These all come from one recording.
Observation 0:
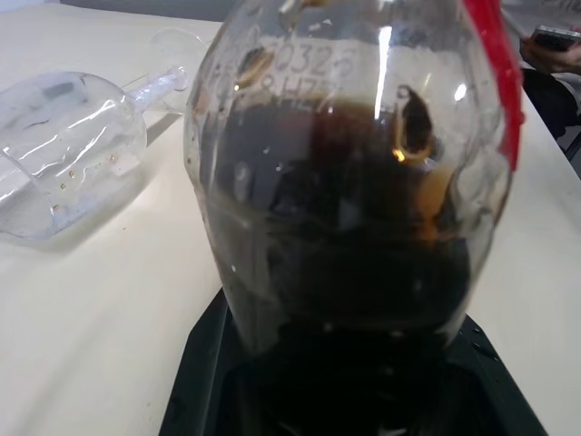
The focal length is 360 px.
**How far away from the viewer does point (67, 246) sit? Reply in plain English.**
The depth is 185 mm.

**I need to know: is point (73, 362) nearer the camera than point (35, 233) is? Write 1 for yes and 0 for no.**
1

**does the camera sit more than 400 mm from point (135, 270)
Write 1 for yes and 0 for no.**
0

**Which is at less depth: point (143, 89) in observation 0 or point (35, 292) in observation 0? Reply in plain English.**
Looks like point (35, 292) in observation 0.

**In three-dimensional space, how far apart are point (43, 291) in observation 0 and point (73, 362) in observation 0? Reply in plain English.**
Straight line: 44 mm.

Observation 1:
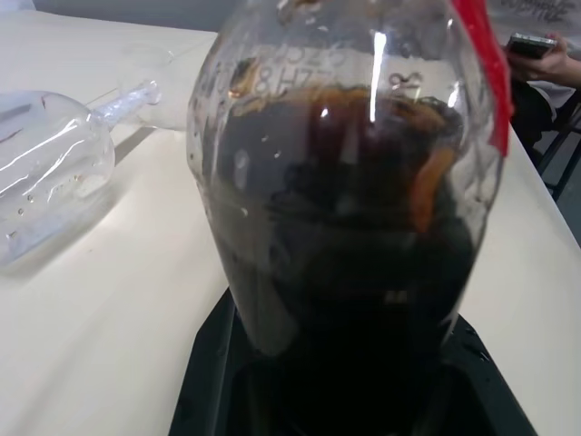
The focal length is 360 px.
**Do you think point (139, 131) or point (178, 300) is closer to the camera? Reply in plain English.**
Should be point (178, 300).

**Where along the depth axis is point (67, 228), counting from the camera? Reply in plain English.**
Somewhere near 196 mm.

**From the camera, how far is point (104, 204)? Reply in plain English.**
Somewhere near 217 mm.

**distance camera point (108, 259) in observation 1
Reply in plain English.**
Close to 185 mm.

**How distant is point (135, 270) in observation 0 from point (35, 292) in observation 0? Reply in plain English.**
~44 mm

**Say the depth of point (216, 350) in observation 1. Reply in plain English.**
Roughly 64 mm from the viewpoint.

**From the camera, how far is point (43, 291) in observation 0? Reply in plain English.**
About 163 mm.

